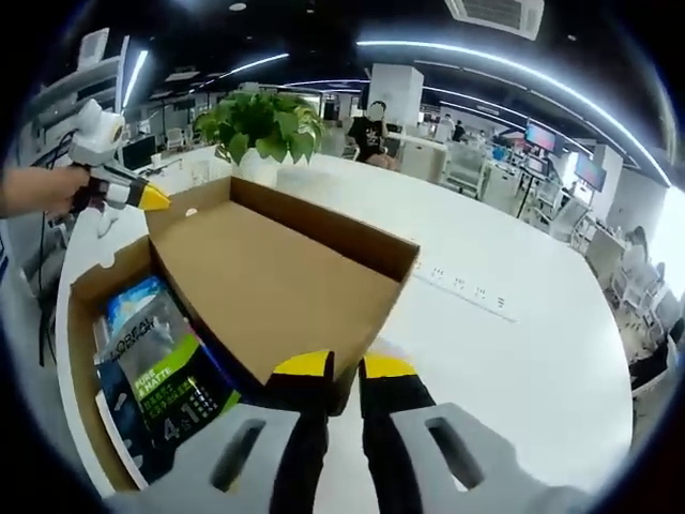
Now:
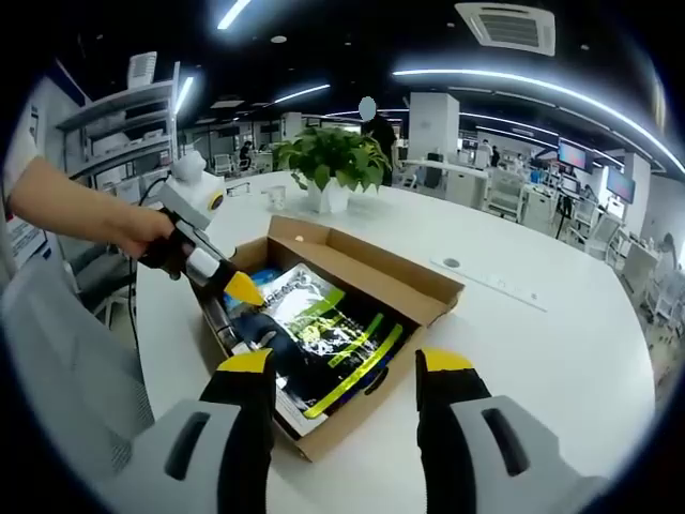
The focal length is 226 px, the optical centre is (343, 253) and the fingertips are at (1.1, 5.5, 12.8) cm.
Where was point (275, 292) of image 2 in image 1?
[133, 331]
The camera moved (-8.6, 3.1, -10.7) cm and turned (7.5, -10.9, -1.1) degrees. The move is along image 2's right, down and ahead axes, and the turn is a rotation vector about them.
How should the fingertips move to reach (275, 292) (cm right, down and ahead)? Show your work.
In image 1: (133, 331)
Lens distortion: too large to triangulate
Depth by eye ≈ 25.4 cm
Right of the camera ≈ -7.9 cm
Down from the camera ≈ 4.6 cm
Offset = (right, down, depth) − fingertips = (-7.9, 4.6, 25.4) − (1.1, 5.5, 12.8) = (-9.0, -0.9, 12.6) cm
Between the fingers? no
